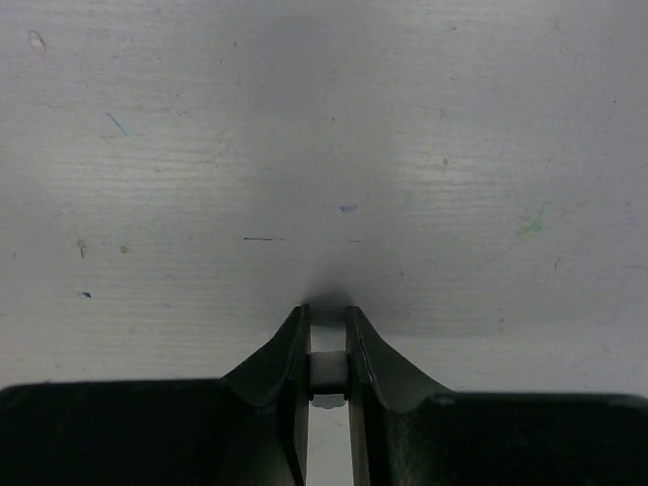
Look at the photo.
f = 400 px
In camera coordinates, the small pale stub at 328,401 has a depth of 12.1 cm.
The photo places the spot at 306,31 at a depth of 10.7 cm.
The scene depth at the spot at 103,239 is 13.8 cm.
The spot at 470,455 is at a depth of 3.1 cm.
